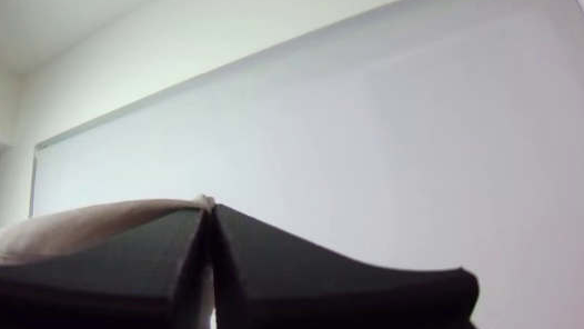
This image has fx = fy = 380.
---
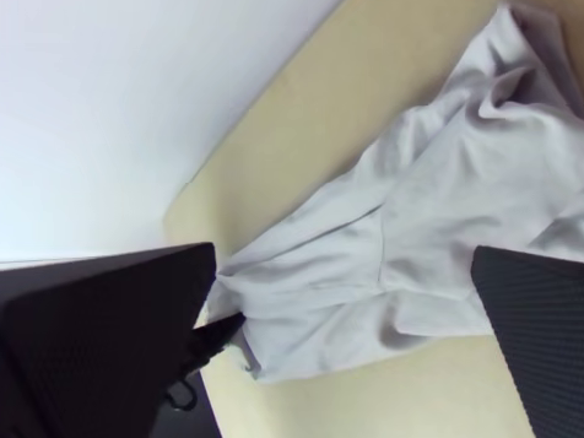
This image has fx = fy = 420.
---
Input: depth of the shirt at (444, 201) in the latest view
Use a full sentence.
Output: The camera is separated from the shirt at (444, 201) in the latest view by 30.5 centimeters.
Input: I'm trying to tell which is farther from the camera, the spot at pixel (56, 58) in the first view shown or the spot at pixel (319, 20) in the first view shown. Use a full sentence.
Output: Comparing the spot at pixel (56, 58) in the first view shown with the spot at pixel (319, 20) in the first view shown, the object at greater depth is the spot at pixel (56, 58) in the first view shown.
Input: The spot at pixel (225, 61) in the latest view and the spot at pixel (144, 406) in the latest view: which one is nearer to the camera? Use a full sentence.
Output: Looking at the spot at pixel (225, 61) in the latest view and the spot at pixel (144, 406) in the latest view, what sits nearer the lens is the spot at pixel (144, 406) in the latest view.
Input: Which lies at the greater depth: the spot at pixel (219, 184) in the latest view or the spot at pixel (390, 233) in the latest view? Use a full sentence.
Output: Of the spot at pixel (219, 184) in the latest view and the spot at pixel (390, 233) in the latest view, the one farther from the camera is the spot at pixel (219, 184) in the latest view.
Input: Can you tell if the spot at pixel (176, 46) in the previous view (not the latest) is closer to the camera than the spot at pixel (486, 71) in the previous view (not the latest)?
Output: no
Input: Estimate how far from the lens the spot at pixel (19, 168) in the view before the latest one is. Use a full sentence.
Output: In camera coordinates, the spot at pixel (19, 168) in the view before the latest one has a depth of 127.1 centimeters.
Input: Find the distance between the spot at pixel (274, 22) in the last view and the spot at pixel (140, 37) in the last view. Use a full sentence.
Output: The estimated distance from the spot at pixel (140, 37) in the last view to the spot at pixel (274, 22) in the last view is 14.7 centimeters.
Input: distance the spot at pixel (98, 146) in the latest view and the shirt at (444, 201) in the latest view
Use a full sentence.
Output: From the spot at pixel (98, 146) in the latest view to the shirt at (444, 201) in the latest view it is 50.1 centimeters.
